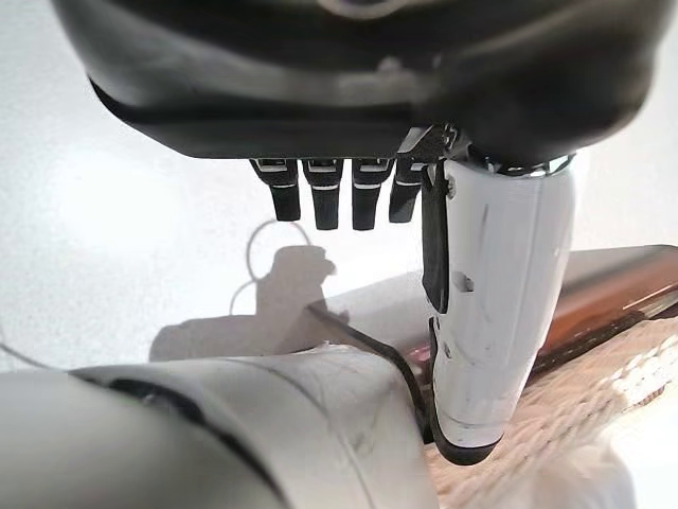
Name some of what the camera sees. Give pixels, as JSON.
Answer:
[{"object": "dark brown board", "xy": [625, 292]}]

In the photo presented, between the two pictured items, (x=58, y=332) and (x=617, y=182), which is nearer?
(x=58, y=332)

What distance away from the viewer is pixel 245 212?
376mm

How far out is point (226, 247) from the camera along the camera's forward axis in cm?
36.5

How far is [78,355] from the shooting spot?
12.87 inches

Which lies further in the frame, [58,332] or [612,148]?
[612,148]

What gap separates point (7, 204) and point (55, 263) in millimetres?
77

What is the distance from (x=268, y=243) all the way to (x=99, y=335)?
18.3 centimetres

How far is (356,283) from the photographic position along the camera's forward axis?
0.38 meters

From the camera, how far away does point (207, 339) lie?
346mm

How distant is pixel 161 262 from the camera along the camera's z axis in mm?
352

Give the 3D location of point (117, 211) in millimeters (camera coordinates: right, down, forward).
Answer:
(-238, -39, 354)

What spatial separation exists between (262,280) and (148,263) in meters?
0.11

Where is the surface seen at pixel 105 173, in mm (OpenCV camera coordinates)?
(-253, -79, 359)

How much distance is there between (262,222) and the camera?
377mm

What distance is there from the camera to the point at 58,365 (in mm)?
324

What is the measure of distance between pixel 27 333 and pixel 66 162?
0.567 ft
